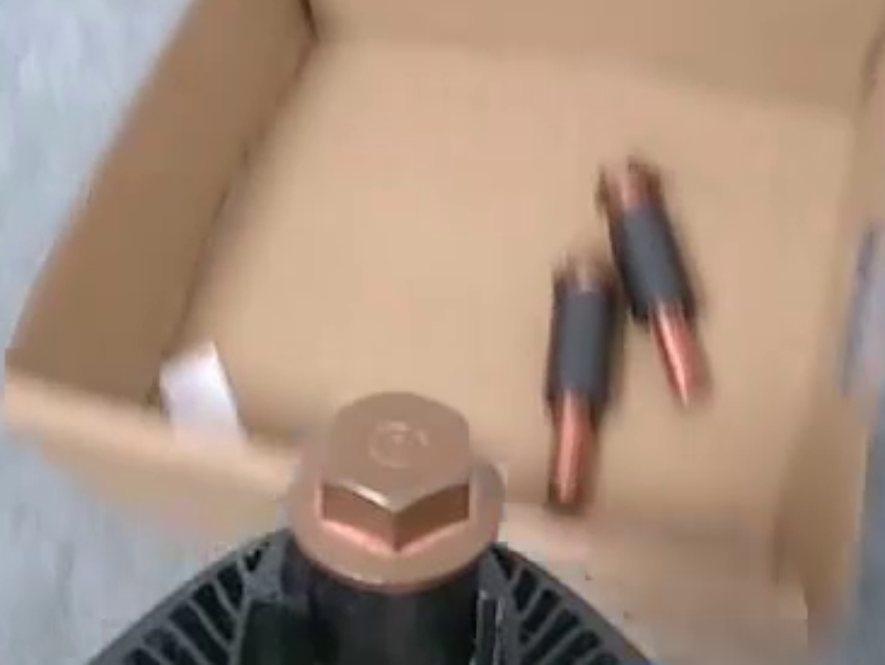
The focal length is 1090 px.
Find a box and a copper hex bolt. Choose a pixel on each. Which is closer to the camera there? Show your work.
Box: at (342, 192), depth ≈ 34.6 cm
Copper hex bolt: at (649, 255), depth ≈ 30.6 cm
Compare the depths: 30.6 < 34.6
Answer: copper hex bolt
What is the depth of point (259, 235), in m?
0.34
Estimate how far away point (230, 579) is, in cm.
11.7
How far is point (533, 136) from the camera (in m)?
0.35
